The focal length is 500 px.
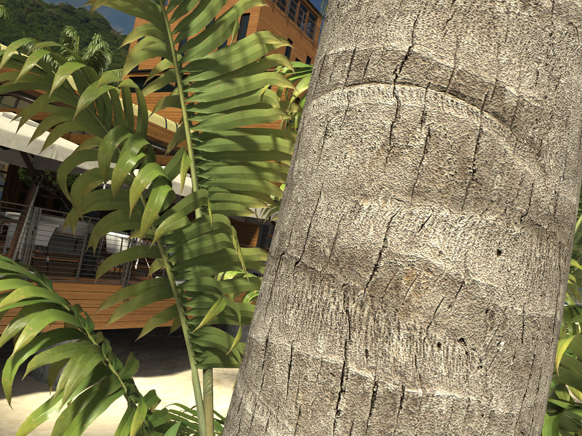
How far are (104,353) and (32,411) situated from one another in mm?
5701

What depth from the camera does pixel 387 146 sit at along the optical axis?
569mm

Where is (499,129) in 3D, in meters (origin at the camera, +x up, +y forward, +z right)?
(0.09, 0.55, 0.23)

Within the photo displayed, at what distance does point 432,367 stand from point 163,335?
13291mm

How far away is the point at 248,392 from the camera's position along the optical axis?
627 mm

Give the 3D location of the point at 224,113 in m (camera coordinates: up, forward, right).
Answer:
(0.40, 2.09, -0.27)

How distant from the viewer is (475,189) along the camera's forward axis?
54 cm

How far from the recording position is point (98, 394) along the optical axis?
1843 mm

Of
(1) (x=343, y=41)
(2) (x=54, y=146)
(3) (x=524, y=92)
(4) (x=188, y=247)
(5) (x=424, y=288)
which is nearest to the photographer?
(5) (x=424, y=288)

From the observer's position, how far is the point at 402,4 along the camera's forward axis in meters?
0.61

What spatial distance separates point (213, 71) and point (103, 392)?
51.5 inches

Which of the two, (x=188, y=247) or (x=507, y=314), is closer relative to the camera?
(x=507, y=314)

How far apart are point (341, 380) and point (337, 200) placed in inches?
7.8

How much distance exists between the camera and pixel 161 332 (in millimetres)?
13580

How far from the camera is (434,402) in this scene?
1.70ft

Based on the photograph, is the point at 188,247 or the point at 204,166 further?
the point at 204,166

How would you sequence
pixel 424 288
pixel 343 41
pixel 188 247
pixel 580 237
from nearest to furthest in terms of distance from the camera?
pixel 424 288, pixel 343 41, pixel 188 247, pixel 580 237

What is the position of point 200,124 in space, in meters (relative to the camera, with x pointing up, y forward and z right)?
(0.34, 2.06, -0.37)

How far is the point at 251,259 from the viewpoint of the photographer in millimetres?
1904

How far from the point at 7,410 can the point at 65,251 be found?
595 centimetres

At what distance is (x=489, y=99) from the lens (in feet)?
1.83

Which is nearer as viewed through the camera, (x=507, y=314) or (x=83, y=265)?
(x=507, y=314)

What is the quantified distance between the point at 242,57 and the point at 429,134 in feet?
5.22
